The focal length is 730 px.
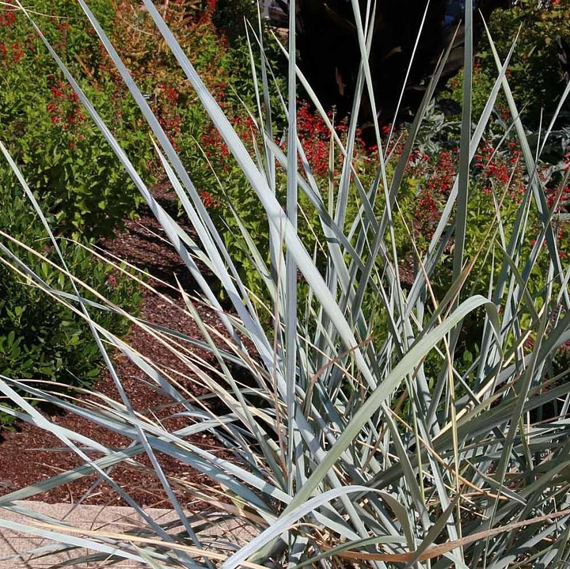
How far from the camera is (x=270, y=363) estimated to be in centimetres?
125

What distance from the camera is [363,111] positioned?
8.84 m

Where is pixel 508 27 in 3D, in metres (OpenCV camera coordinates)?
(3.38, -3.89, 11.00)

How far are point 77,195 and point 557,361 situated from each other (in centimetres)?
292

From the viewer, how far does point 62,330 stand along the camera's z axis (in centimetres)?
312

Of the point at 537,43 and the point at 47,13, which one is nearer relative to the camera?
the point at 47,13

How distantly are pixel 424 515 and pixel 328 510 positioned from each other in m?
0.16

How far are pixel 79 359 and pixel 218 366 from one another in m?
0.82

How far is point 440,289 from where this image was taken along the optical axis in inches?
170

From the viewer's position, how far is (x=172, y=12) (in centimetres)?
817

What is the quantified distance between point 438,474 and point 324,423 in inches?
9.1

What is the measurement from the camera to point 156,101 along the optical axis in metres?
7.45

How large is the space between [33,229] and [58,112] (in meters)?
1.71

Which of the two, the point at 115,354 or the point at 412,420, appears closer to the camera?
the point at 412,420

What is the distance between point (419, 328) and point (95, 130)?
12.7 ft

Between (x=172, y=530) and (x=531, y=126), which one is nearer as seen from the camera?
(x=172, y=530)

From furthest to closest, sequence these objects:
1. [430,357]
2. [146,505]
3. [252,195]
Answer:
[252,195]
[430,357]
[146,505]

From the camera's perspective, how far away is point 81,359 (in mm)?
3211

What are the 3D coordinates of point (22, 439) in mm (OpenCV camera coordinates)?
(-1104, 653, 3061)

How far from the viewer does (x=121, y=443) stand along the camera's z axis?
3.16 m

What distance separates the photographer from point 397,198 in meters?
5.05

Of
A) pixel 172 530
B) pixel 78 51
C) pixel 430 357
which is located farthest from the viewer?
pixel 78 51

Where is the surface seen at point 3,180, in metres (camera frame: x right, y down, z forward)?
(-1.47, -0.54, 3.81)
